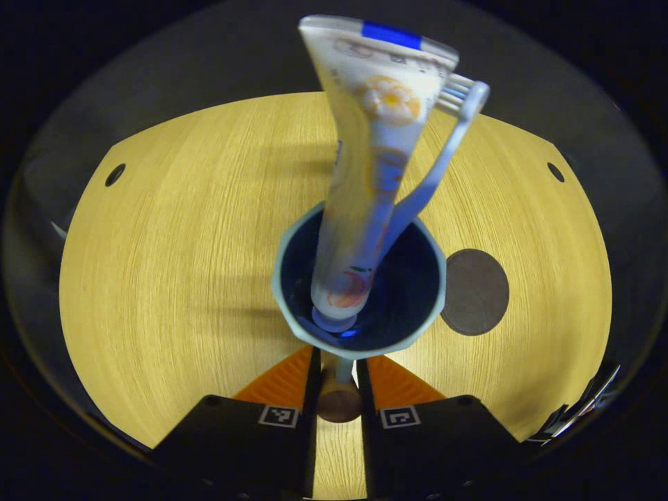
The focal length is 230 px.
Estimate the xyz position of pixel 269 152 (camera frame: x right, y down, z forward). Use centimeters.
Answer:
(-8.7, -15.1, 26.5)

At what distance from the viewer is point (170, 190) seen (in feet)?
0.815

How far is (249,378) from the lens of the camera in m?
0.182

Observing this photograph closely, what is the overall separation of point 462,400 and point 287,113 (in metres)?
0.415

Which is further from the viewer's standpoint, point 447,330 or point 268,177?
point 268,177

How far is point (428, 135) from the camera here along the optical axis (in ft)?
0.920

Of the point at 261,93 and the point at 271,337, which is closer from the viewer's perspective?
the point at 271,337

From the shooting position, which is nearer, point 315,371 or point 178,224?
point 315,371

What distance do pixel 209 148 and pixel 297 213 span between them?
20.3 cm

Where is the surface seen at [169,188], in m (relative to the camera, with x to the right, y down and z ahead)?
(-0.241, -0.105, 0.249)

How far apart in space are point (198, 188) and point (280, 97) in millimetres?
235

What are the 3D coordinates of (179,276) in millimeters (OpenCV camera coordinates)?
(-179, 33, 212)

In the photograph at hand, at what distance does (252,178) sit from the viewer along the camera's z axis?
252 mm

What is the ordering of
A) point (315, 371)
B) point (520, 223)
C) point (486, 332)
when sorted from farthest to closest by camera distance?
point (520, 223) > point (486, 332) > point (315, 371)

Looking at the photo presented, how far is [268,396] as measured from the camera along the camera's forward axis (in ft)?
0.250

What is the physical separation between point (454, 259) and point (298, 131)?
0.281 m

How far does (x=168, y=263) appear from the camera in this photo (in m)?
0.216

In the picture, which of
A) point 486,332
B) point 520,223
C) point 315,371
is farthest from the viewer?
point 520,223

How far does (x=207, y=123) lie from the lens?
0.938 feet

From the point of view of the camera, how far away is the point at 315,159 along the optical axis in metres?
0.261

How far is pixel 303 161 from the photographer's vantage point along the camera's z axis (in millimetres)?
260

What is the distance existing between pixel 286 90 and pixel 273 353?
0.432 metres

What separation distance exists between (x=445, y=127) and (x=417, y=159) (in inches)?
4.99
